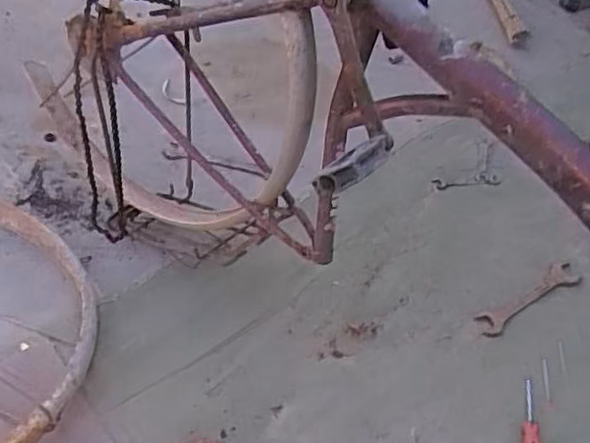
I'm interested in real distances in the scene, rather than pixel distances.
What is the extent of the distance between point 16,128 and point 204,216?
1.830ft

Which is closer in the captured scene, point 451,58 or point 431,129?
point 451,58

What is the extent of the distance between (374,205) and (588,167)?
0.66 meters

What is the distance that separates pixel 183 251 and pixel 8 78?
72.9 cm

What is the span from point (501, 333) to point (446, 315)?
0.307 ft

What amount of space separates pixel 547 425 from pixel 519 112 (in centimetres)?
54.3

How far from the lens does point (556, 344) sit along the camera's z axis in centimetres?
107.5

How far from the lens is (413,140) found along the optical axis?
1416 mm

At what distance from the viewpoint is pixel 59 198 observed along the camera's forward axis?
4.208 ft

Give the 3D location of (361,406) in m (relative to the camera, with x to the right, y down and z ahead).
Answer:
(0.102, 0.284, 1.004)

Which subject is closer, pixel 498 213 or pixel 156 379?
pixel 156 379

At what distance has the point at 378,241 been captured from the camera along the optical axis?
1234mm

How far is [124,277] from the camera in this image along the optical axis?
1.17m

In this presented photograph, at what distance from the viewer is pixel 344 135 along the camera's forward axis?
0.83 meters

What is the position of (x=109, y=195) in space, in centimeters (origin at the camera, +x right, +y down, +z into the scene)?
(-36.1, -5.1, 127.4)

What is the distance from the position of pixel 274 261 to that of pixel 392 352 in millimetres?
257

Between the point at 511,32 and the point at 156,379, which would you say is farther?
the point at 511,32

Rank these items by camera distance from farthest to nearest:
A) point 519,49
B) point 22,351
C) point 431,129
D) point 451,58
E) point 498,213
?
point 519,49
point 431,129
point 498,213
point 22,351
point 451,58

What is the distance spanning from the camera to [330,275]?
1170 millimetres

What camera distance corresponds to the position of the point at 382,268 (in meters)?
1.19

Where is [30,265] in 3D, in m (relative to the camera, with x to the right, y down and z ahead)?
(-0.471, 0.078, 1.161)

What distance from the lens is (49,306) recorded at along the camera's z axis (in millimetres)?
1089

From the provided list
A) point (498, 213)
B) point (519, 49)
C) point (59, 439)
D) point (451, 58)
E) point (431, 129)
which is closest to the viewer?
point (451, 58)
